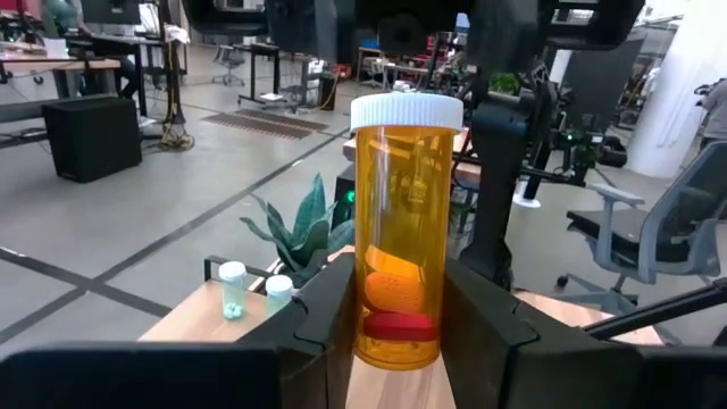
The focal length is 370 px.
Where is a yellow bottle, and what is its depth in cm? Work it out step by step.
Location: (404, 124)
Edges: (407, 93), (407, 369)
Size in the image = 369 − 93 = 276 px
Actual size ≈ 6.3 cm
Distance = focal length × actual size / size in the image = 370 × 6.3 / 276 = 8.4 cm
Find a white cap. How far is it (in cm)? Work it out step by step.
Location: (423, 109)
Edges: (351, 111), (462, 111)
Size in the image = 462 − 351 = 111 px
Actual size ≈ 2.6 cm
Distance = focal length × actual size / size in the image = 370 × 2.6 / 111 = 8.7 cm
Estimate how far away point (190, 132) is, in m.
4.310
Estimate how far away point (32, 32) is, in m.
2.946
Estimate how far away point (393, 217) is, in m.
0.085
